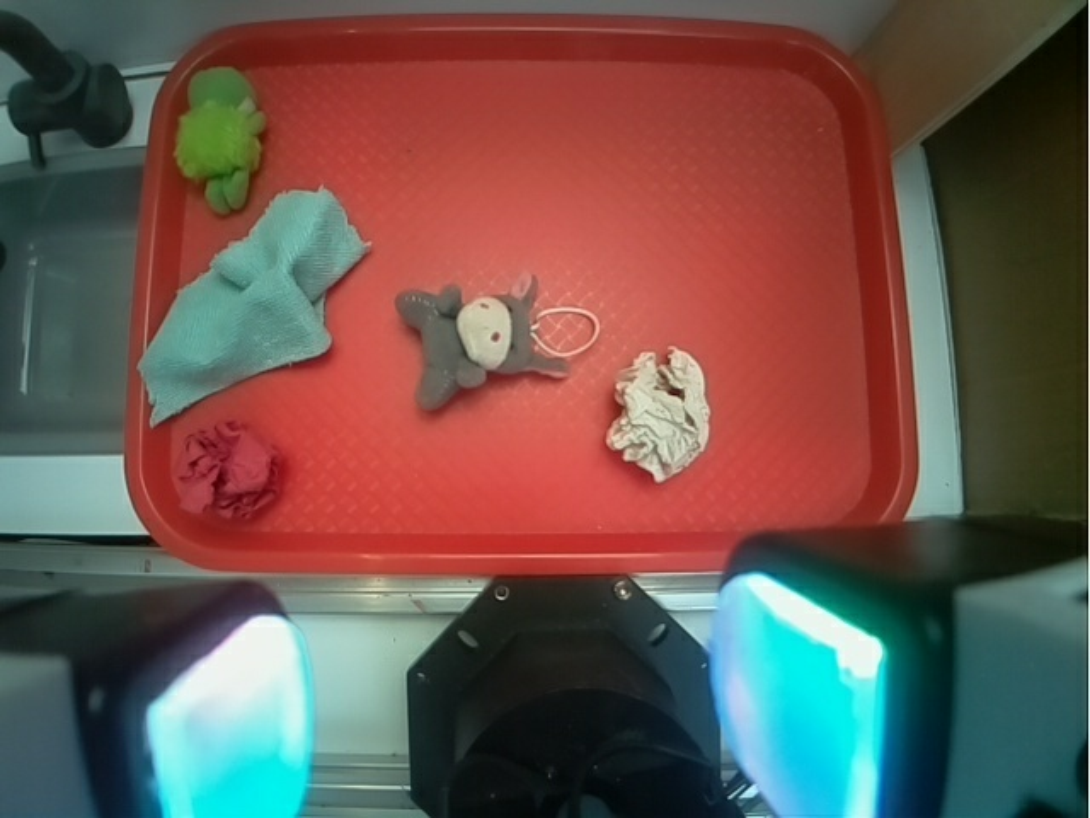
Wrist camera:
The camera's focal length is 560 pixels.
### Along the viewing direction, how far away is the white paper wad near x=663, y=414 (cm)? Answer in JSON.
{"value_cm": 27.6}

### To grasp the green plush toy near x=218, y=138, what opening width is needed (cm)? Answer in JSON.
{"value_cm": 4.6}

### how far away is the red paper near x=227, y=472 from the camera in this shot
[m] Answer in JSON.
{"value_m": 0.258}

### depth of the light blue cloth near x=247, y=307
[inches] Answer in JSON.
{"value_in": 10.4}

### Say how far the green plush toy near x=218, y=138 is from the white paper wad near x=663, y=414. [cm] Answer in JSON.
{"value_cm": 27.0}

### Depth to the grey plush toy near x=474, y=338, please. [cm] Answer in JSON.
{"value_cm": 25.5}

